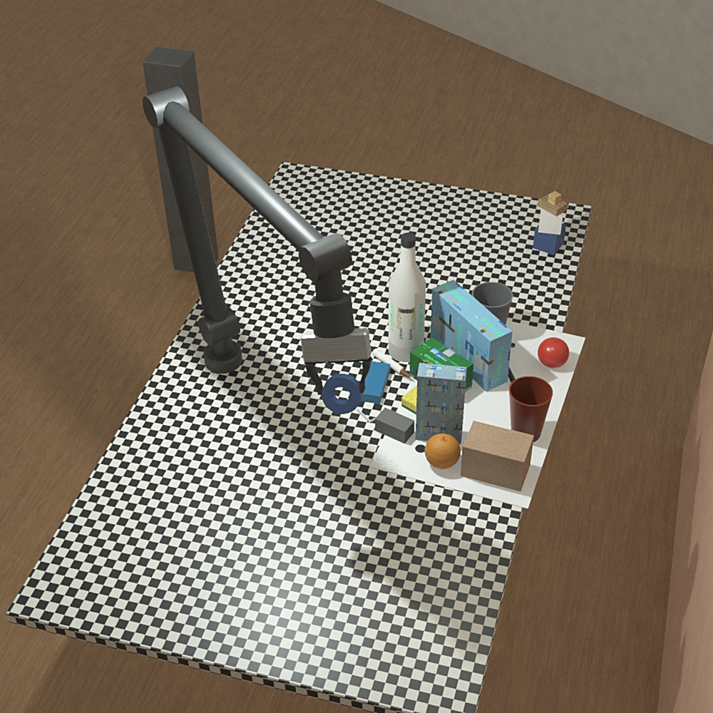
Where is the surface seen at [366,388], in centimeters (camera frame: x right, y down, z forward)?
(2.1, 6.5, 233.9)

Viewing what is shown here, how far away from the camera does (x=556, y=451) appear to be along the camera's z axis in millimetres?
3298

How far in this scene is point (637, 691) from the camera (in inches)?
106.86

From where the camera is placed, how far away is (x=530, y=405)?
2160mm

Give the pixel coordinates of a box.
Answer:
[471, 333]

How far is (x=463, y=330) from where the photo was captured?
234.2cm

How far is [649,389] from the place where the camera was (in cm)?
348.5

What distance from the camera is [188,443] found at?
7.419 ft

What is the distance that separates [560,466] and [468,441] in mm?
1188

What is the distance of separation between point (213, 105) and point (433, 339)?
9.038 ft

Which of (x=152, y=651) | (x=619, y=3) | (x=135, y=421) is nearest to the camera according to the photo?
(x=152, y=651)

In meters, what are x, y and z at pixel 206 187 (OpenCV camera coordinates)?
(-0.498, -0.562, 3.779)

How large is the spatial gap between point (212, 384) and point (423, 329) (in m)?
0.46

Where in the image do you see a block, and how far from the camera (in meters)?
(394, 425), 2.240 meters

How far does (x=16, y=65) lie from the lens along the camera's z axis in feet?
16.74

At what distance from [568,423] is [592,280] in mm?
705

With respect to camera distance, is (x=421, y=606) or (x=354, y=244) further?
(x=354, y=244)

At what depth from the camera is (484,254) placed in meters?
2.71

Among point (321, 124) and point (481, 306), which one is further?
point (321, 124)
